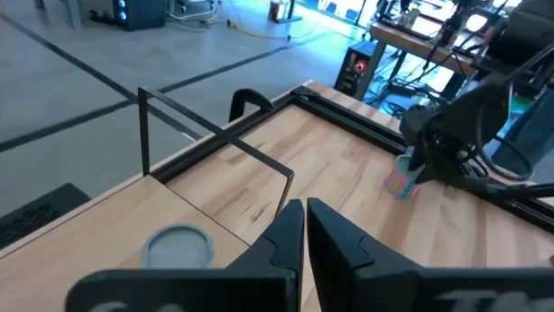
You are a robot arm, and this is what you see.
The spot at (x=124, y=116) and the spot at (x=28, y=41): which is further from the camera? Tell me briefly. That's the spot at (x=28, y=41).
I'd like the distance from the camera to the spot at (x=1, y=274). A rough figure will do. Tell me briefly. 0.3 m.
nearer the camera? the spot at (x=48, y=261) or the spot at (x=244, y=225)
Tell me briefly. The spot at (x=48, y=261) is closest.
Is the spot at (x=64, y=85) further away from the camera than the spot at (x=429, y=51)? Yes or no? yes
